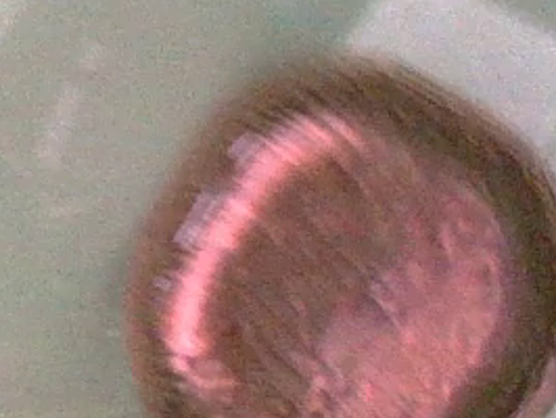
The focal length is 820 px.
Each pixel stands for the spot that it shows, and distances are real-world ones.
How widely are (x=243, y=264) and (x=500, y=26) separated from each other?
0.122 m

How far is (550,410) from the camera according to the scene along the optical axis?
26.3 cm

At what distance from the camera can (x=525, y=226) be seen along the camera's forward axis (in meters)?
0.249

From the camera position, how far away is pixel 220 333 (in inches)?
11.44

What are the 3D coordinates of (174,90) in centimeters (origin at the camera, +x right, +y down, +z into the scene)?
(-3.4, -3.8, 27.0)

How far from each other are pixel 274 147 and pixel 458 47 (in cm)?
7.4

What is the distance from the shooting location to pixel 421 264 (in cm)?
27.0

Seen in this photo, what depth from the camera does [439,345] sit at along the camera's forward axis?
0.856ft

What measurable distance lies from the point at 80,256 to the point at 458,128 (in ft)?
0.424

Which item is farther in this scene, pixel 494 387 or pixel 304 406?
pixel 304 406

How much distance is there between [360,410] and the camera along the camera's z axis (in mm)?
267

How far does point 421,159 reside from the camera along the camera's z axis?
273 millimetres

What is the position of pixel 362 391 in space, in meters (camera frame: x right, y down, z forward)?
(0.028, 0.060, 0.269)

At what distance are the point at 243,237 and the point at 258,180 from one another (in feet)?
0.068

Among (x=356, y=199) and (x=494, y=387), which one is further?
(x=356, y=199)

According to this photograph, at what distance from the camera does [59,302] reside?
270 mm

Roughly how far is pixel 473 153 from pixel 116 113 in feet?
0.364

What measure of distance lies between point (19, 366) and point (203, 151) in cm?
9.8

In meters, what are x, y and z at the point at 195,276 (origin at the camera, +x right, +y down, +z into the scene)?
(-0.030, 0.025, 0.297)

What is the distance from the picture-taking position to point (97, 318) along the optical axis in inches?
11.28

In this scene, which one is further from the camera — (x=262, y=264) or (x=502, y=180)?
(x=262, y=264)
